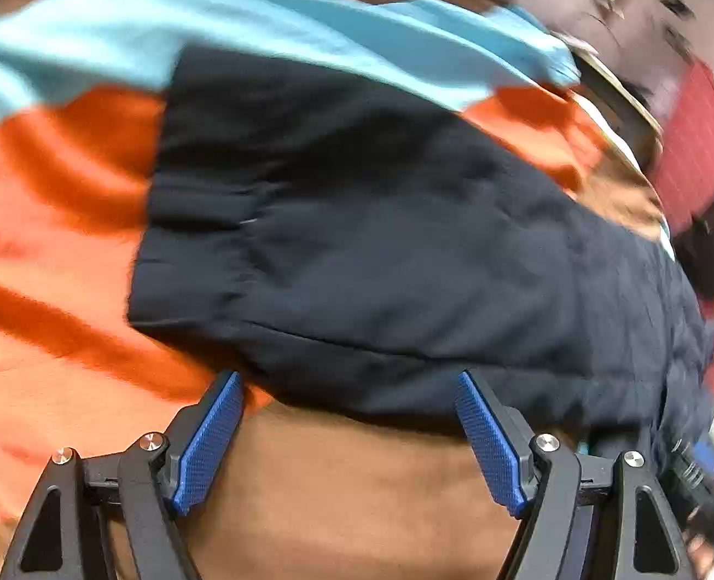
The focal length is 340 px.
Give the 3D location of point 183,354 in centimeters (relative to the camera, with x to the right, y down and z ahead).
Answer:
(-5.4, 2.0, 9.3)

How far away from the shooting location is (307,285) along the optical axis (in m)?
0.109

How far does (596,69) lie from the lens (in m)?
0.542

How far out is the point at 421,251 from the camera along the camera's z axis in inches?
5.14

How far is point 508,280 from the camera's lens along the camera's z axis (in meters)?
0.144

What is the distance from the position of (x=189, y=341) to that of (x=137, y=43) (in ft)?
0.370

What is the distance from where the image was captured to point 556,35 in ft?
1.752

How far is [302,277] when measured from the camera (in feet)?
0.358

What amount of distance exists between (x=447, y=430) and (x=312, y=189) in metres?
0.111

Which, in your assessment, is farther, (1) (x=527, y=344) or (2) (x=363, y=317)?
(1) (x=527, y=344)

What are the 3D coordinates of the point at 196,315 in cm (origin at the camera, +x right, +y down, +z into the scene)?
(-4.8, 0.8, 9.3)

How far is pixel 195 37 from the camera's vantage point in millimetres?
92

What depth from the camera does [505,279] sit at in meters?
0.143

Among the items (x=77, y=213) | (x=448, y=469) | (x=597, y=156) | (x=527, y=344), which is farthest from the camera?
(x=597, y=156)

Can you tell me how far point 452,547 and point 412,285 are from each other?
0.102 m

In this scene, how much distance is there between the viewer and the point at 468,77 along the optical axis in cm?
20.9

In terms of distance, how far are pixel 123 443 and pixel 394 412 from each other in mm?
92

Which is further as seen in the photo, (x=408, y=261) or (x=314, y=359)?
(x=408, y=261)

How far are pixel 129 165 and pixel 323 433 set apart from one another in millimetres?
115

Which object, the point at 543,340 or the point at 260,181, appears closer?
the point at 260,181

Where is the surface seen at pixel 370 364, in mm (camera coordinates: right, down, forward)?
(5, 25, 111)

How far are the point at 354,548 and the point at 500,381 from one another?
3.48 inches

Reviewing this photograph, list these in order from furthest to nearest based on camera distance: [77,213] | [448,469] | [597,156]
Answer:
1. [597,156]
2. [448,469]
3. [77,213]
